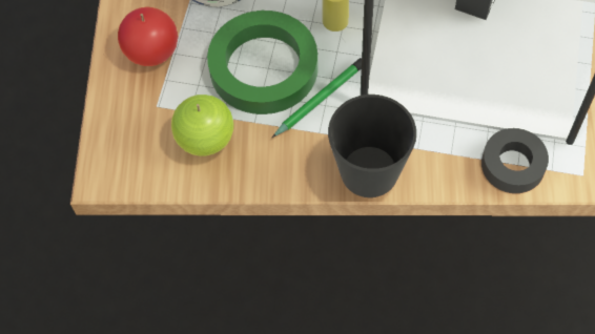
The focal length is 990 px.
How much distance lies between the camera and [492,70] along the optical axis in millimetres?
1012

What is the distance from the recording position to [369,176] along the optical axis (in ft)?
2.94

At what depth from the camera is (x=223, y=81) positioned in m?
0.99

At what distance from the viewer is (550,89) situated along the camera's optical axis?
999 millimetres

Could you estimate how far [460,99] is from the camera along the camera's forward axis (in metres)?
1.00

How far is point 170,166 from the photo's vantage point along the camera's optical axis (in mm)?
980

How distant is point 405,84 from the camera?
1.01m

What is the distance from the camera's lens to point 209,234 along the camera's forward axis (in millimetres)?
1834

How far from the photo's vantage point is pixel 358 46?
1037 millimetres

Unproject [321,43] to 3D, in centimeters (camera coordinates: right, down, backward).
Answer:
(2.5, -13.0, -104.0)

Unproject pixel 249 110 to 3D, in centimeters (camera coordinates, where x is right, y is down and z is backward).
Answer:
(-4.8, -5.7, -100.0)

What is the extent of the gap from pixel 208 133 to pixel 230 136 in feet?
0.10

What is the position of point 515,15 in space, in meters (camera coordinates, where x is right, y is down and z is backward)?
(0.232, -0.162, -1.043)
